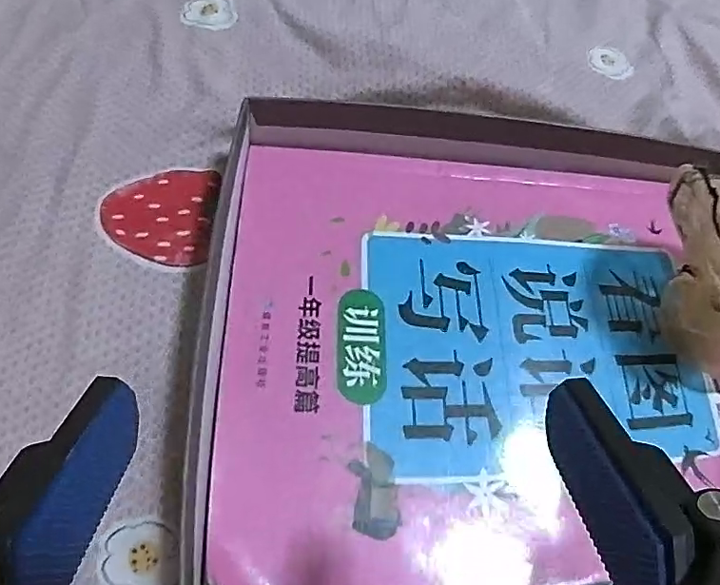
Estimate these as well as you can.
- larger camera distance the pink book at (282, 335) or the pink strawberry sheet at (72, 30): The pink strawberry sheet
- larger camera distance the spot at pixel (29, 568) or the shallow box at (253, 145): The shallow box at (253, 145)
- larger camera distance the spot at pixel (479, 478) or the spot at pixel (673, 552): The spot at pixel (479, 478)
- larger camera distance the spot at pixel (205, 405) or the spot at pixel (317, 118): The spot at pixel (317, 118)
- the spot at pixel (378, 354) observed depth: 24 centimetres
